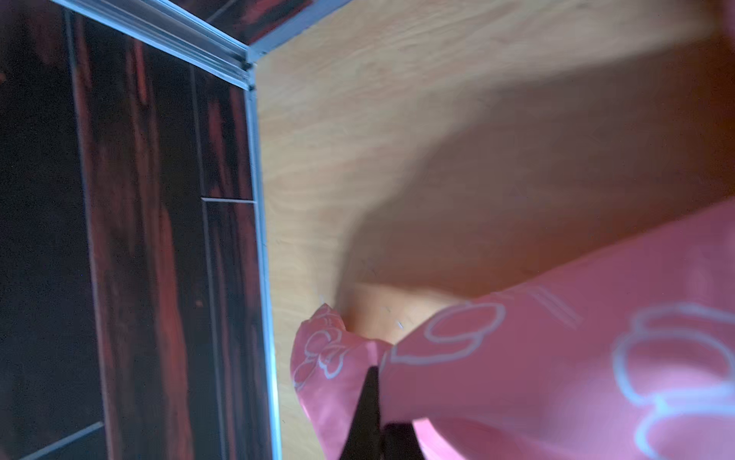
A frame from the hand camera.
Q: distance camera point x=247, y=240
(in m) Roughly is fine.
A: Roughly 0.41m
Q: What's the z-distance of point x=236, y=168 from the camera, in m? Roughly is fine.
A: Roughly 0.40m
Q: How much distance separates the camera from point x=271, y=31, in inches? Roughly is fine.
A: Roughly 12in
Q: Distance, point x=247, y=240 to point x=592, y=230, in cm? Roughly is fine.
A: Roughly 42cm
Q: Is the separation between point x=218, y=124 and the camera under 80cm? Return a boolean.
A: True
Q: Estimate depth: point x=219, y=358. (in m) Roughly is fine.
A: Roughly 0.38m
